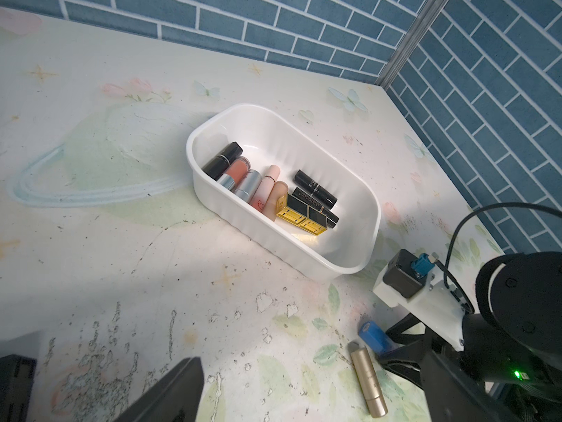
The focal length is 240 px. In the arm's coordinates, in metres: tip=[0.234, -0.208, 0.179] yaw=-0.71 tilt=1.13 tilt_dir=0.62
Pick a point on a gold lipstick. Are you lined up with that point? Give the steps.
Gold lipstick: pixel (367, 380)
Going straight down, the gripper lands at: (229, 383)
Gap right in the image: about 0.147 m
Gap up in the image: about 0.004 m
Image right, in the arm's axes = (cos(yaw), sin(yaw)) = (cos(-0.71), sin(-0.71)) = (0.758, -0.652)
Image up, in the arm's axes = (-sin(yaw), cos(yaw)) = (0.652, 0.758)
Move = gap right * image right + gap up * image up = 0.147 * (0.758, -0.652) + 0.004 * (0.652, 0.758) = (0.114, -0.093) m
New position = tip + move = (0.234, -0.208) + (0.114, -0.093) = (0.348, -0.301) m
Distance to move = sqrt(0.114^2 + (-0.093)^2) = 0.147 m
Lined up (within 0.02 m)? 0.147 >= 0.02, so no
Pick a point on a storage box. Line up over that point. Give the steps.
Storage box: pixel (237, 222)
Going straight down, the gripper lands at: (229, 383)
Gap right in the image: about -0.024 m (measured in the arm's xy plane; from this camera angle, the point appears right of the landing spot)
Gap up in the image: about 0.151 m
Image right, in the arm's axes = (cos(yaw), sin(yaw)) = (cos(-0.71), sin(-0.71)) = (0.758, -0.652)
Image up, in the arm's axes = (-sin(yaw), cos(yaw)) = (0.652, 0.758)
Move = gap right * image right + gap up * image up = -0.024 * (0.758, -0.652) + 0.151 * (0.652, 0.758) = (0.080, 0.130) m
New position = tip + move = (0.234, -0.208) + (0.080, 0.130) = (0.314, -0.078) m
Distance to move = sqrt(0.080^2 + 0.130^2) = 0.153 m
Lined up to begin with (within 0.02 m)? 0.153 >= 0.02, so no
